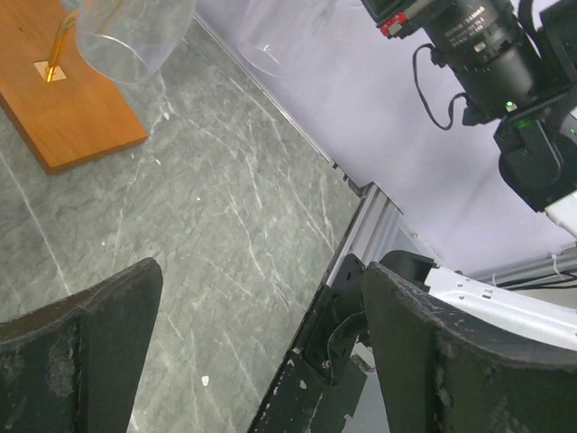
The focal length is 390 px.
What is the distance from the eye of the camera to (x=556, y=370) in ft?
0.152

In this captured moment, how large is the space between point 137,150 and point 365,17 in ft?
1.269

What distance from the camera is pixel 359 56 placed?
0.624m

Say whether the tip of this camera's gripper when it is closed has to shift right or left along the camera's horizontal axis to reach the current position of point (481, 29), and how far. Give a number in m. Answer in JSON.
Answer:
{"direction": "right", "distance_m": 0.154}

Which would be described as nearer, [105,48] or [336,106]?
[105,48]

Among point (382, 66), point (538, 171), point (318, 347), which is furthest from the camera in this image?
point (382, 66)

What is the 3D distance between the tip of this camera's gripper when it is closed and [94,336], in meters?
0.068

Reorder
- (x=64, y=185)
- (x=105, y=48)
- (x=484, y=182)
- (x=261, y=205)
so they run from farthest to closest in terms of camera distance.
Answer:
(x=484, y=182) > (x=261, y=205) > (x=64, y=185) > (x=105, y=48)

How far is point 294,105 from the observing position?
730 millimetres

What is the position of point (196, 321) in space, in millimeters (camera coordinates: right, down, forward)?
(-103, 118, 434)

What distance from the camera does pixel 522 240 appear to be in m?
0.711

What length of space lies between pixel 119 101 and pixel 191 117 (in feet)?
0.360

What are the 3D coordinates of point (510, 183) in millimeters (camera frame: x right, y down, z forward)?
(192, -28, 341)

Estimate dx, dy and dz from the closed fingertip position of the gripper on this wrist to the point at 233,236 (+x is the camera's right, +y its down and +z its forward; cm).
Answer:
(-6.1, 0.8, 36.3)

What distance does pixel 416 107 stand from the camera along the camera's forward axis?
25.17 inches

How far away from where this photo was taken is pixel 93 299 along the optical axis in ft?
0.316

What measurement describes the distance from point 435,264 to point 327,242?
0.595 feet

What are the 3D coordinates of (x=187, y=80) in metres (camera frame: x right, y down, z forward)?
(-0.149, -0.199, 0.567)

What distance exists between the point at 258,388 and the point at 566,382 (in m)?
0.446

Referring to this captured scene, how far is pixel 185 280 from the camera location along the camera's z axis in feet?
1.456

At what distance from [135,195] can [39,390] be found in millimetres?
402

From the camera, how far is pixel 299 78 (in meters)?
0.690

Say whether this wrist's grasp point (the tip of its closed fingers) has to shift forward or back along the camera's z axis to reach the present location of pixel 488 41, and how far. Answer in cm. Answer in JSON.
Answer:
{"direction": "forward", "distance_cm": 14.6}

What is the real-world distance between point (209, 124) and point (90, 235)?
0.243 meters

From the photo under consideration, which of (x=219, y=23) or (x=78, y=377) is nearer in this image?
(x=78, y=377)

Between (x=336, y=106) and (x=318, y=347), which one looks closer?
(x=318, y=347)

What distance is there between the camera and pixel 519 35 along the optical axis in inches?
11.71
